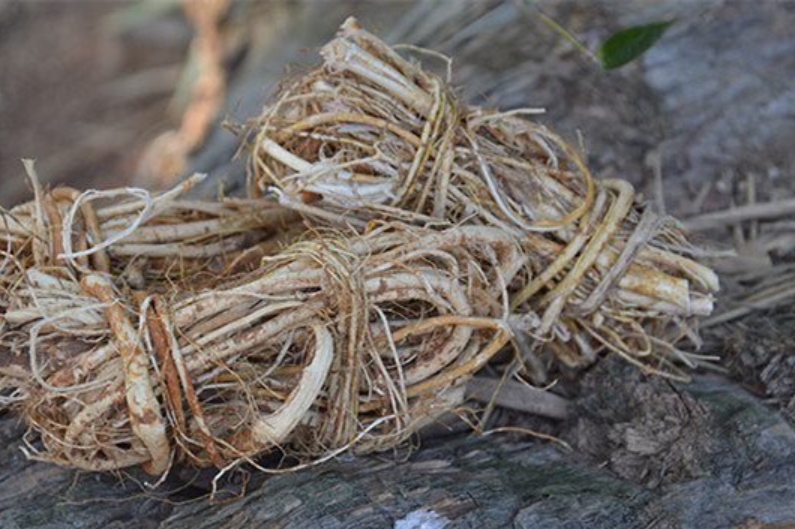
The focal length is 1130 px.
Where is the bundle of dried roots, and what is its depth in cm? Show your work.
Pixel: (494, 182)
Endpoints: (287, 87), (705, 312)
Size in pixels = √((705 − 287)² + (312 − 87)²) = 475 px
True size ≈ 12.5 cm
Depth = focal length × true size / size in pixels = 1130 × 12.5 / 475 = 29.7 cm
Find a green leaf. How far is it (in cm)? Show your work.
Pixel: (630, 44)
Endpoints: (599, 62), (674, 20)
Size in pixels = √((674 − 599)² + (62 − 20)²) = 86 px
True size ≈ 2.6 cm
Depth = focal length × true size / size in pixels = 1130 × 2.6 / 86 = 34.2 cm
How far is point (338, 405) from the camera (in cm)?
27.9
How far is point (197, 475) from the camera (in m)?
0.299
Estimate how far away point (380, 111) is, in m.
0.295
